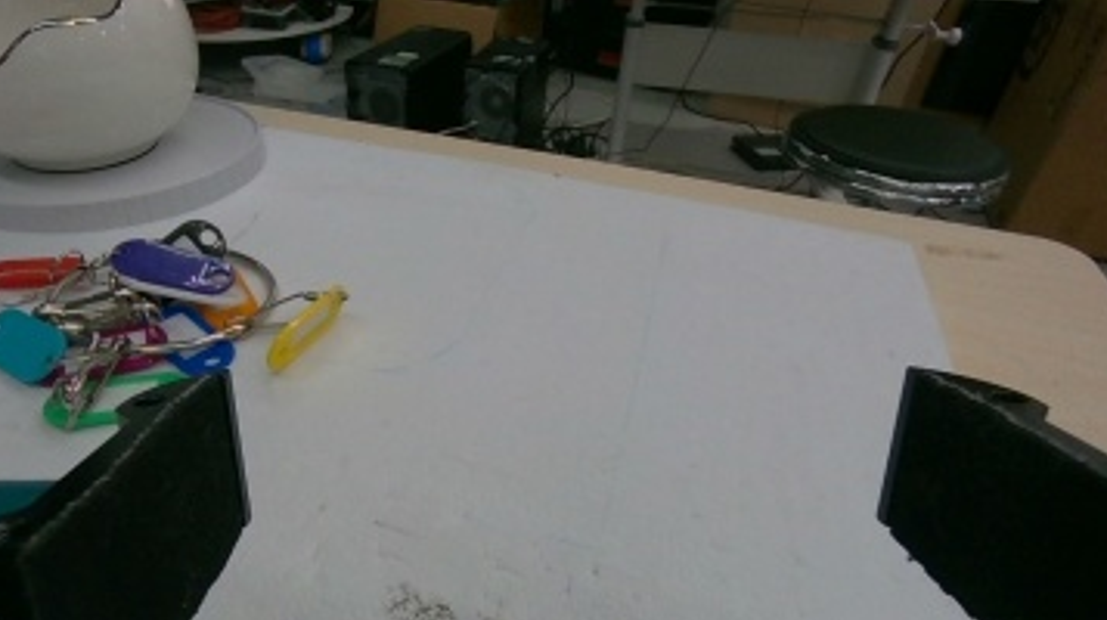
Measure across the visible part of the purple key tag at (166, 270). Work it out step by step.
Actual span ≈ 4.6 cm
Edges: (113, 257), (230, 286)
Span in the image = √((230 - 113)² + (286 - 257)²) = 121 px
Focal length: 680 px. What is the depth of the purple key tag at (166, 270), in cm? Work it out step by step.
Distance from the camera = focal length × actual span / span in the image = 680 × 4.6 / 121 = 25.9 cm
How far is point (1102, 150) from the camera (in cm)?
156.2
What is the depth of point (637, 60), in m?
1.67
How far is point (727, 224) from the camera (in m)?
0.36
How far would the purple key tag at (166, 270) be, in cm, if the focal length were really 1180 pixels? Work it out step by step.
Distance from the camera = focal length × actual span / span in the image = 1180 × 4.6 / 121 = 44.9 cm
